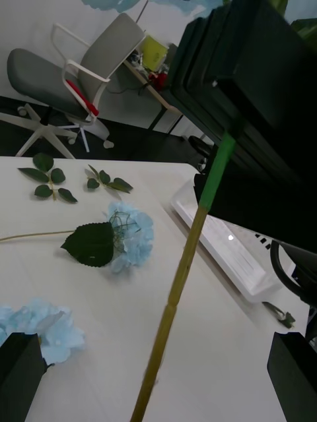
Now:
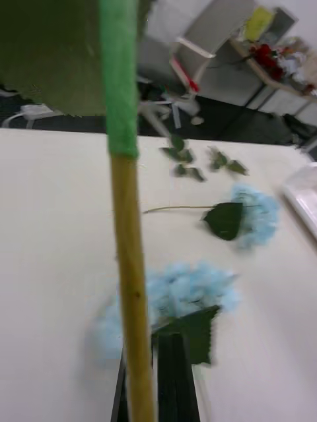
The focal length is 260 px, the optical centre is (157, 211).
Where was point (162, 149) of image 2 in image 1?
[23, 169]
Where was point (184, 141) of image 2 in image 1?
[54, 160]
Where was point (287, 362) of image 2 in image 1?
[167, 398]
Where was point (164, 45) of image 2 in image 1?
[62, 69]
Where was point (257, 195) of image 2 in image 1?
[130, 212]
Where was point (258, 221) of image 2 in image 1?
[130, 240]
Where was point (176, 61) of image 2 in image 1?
[71, 84]
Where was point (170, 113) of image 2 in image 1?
[77, 137]
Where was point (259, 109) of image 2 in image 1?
[171, 132]
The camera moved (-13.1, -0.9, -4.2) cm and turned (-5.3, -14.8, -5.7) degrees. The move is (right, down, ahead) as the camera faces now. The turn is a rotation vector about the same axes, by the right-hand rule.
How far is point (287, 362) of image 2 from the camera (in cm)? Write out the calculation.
Same point in image 1: (167, 398)
Lens distortion: too large to triangulate
Estimated depth ≈ 43.3 cm
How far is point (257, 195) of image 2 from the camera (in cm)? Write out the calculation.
Same point in image 1: (130, 212)
Lens distortion: small
Without the rotation = (130, 212) rotated by (5.3, 14.8, 5.7) degrees = (199, 188)
Shift in x = 199 − 257 = -58 px
Pixels from centre = 199 − 157 = 42 px
Depth = (focal length × move right − pixels from centre × move ahead) / shift = (260 × (-13.1) − 42 × (-4.2)) / (-58) = (-3406 − (-176.4)) / (-58) = -3229.6 / (-58) = 55.7 cm
